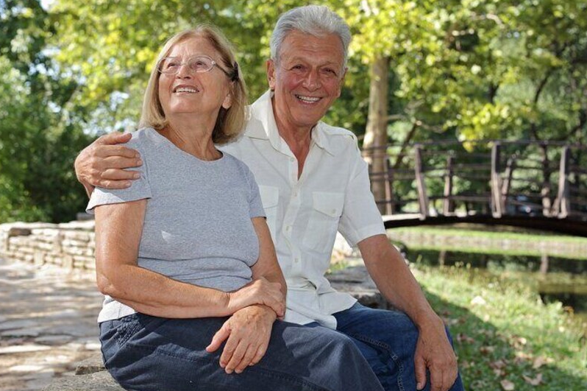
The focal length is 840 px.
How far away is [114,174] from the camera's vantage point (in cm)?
217

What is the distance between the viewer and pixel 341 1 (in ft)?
46.5

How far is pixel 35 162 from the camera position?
696 inches

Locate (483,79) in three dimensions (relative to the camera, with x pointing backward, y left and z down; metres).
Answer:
(-16.27, -3.68, -2.25)

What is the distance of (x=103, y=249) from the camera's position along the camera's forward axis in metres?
2.11

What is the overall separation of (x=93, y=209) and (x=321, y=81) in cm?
117

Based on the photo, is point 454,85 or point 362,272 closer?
point 362,272

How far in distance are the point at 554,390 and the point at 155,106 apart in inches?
178

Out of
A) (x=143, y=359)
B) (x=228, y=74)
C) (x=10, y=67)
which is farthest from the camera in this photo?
(x=10, y=67)

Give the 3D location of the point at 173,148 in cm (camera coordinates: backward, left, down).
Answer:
(-235, 33, -13)

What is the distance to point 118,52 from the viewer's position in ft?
50.5

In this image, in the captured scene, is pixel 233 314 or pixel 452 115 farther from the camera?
pixel 452 115

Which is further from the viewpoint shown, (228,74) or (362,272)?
(362,272)

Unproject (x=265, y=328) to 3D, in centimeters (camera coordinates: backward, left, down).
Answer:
(-211, 7, 34)

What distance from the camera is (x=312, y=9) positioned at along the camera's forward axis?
119 inches

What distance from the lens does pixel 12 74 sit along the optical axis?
18.5 m

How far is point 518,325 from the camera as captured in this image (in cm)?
858

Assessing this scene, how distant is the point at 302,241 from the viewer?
3.00 m

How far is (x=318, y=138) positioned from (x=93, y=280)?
7.30m

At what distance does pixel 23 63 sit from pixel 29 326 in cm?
1838

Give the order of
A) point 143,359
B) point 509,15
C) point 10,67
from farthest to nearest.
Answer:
point 10,67
point 509,15
point 143,359

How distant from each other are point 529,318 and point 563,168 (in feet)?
15.0

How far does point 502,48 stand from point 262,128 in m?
24.1
